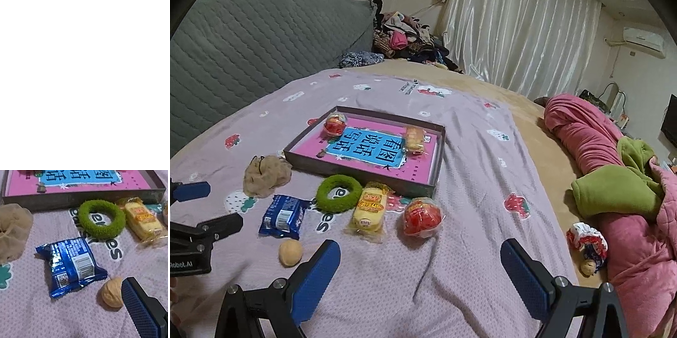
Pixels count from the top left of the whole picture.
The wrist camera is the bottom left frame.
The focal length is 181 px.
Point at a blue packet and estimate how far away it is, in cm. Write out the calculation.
Position in the image: (70, 266)
Opposite edges: (65, 239), (80, 289)
Size in the image = sqrt((80 - 65)^2 + (289 - 239)^2) = 52 px
Physical size: about 6.4 cm
Distance from the camera = focal length * physical size / size in the image = 181 * 6.4 / 52 = 22.3 cm
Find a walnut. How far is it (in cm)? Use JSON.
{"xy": [111, 294], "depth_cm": 17.8}
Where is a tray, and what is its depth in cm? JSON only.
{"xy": [82, 198], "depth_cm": 29.3}
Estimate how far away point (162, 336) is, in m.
0.06
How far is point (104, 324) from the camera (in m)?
0.17
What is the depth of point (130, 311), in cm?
9.7
